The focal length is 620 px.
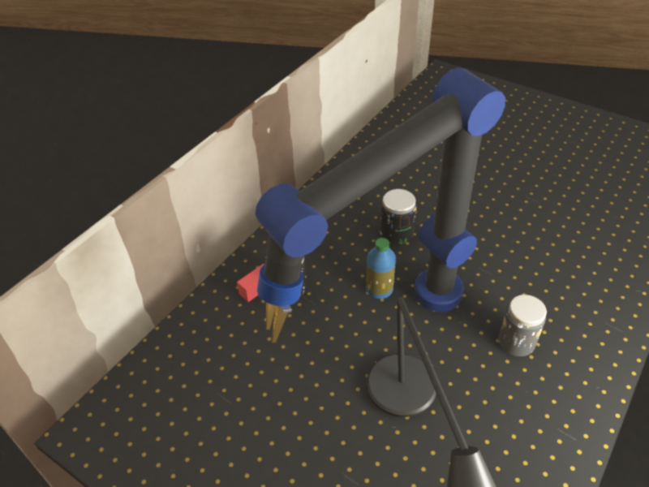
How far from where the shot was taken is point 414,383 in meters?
1.273

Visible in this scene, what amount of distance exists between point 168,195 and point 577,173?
111.8 cm

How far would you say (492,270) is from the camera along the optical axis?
4.933ft

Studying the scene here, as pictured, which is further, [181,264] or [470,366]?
[181,264]

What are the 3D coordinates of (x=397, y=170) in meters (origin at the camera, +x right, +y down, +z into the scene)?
(0.121, -0.122, 1.036)

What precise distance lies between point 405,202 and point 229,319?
501 mm

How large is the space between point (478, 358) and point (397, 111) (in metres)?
0.928

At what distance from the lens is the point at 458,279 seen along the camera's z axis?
144.1 cm

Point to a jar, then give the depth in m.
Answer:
(397, 216), 1.498 m

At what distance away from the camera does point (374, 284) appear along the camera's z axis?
1.420 m

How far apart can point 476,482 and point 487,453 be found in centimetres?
32.6

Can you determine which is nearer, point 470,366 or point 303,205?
point 303,205

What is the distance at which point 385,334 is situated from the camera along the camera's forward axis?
1381 millimetres

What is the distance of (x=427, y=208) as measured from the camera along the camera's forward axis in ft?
5.452

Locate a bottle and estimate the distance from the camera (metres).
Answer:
(380, 269), 1.379 metres

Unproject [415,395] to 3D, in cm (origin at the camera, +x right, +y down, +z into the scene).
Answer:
(18.4, 30.6, 125.4)

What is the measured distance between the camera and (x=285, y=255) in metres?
1.020

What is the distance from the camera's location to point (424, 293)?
1415mm

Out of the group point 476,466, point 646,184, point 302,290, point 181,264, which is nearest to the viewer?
point 476,466
